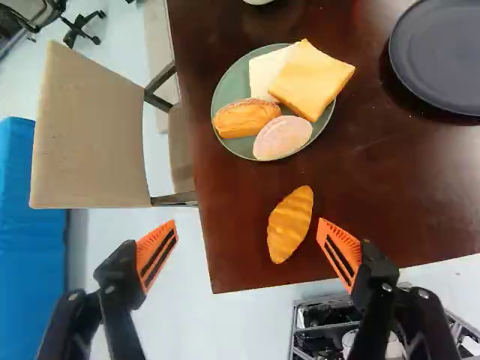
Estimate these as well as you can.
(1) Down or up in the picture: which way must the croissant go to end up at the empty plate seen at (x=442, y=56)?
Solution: Up.
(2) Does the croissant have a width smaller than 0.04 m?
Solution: Nope.
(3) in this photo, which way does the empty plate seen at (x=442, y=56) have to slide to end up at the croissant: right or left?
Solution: Left.
